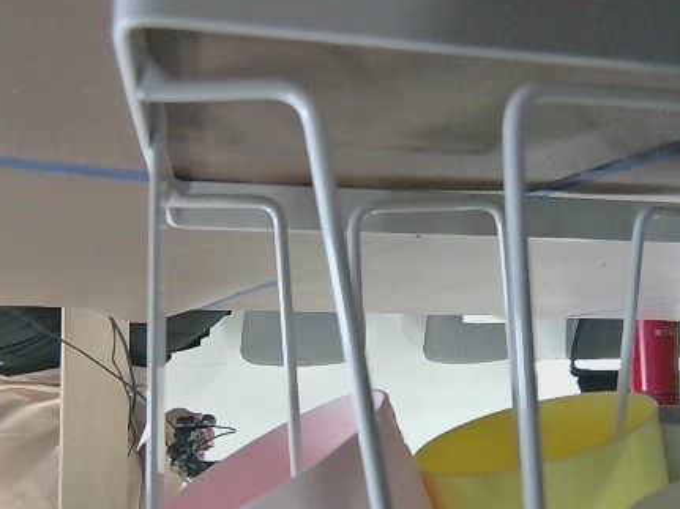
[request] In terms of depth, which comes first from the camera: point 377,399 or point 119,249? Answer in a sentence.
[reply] It's point 377,399.
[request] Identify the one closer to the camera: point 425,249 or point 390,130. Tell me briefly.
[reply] Should be point 390,130.
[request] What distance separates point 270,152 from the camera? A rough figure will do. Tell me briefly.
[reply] Roughly 19 centimeters from the viewpoint.
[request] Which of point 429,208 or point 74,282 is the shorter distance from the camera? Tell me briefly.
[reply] Going with point 429,208.
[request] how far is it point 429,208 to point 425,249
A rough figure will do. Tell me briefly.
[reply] Close to 14 centimeters.
